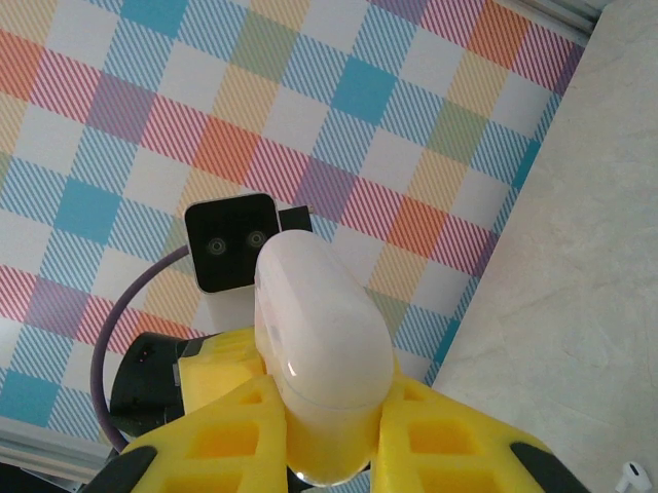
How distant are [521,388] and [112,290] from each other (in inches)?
24.97

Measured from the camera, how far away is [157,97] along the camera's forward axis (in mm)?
636

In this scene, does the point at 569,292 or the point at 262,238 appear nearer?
the point at 262,238

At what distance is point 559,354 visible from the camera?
0.458 metres

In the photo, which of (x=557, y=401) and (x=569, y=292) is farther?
(x=569, y=292)

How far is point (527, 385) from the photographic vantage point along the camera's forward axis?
0.488 m

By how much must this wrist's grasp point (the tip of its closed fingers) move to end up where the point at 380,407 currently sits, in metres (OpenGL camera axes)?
(0.009, 0.005, 0.017)

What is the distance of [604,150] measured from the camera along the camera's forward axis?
50.7cm

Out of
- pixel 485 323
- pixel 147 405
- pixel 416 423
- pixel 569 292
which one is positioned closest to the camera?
pixel 416 423

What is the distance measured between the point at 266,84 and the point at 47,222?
0.419 m

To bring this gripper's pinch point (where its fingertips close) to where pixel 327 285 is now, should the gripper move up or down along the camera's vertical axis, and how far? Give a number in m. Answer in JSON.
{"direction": "up", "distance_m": 0.028}

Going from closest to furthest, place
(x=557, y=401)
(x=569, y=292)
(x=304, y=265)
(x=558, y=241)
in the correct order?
(x=304, y=265)
(x=557, y=401)
(x=569, y=292)
(x=558, y=241)

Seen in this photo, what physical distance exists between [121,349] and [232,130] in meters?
0.418

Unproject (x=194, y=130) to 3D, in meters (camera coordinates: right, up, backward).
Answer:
(-0.208, 0.189, -0.649)

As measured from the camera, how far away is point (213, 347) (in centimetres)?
13.5

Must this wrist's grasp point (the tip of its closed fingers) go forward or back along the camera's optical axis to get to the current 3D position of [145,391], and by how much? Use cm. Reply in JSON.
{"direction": "forward", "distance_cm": 17.5}

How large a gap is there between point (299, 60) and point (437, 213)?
0.344m

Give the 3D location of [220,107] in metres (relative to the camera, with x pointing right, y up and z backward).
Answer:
(-0.167, 0.226, -0.647)

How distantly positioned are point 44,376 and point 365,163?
0.658m

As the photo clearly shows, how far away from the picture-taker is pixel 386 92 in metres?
0.668

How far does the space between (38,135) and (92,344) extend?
35.1cm

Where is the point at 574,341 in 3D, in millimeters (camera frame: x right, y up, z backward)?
(279, -104, -446)

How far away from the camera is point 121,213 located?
65.7 cm

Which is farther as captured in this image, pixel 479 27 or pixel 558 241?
pixel 479 27

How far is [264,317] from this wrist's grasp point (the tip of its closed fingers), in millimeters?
24

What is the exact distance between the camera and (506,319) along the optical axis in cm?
57.0

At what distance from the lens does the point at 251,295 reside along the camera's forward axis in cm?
18.9
